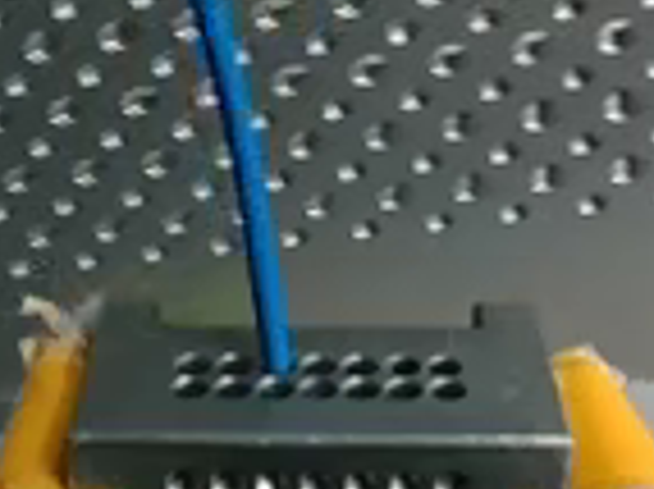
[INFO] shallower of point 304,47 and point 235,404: Point 235,404
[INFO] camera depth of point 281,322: 13.3cm
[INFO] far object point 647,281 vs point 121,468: Point 647,281
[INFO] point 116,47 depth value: 34.2cm
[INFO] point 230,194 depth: 36.7cm
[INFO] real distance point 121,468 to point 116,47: 23.3cm
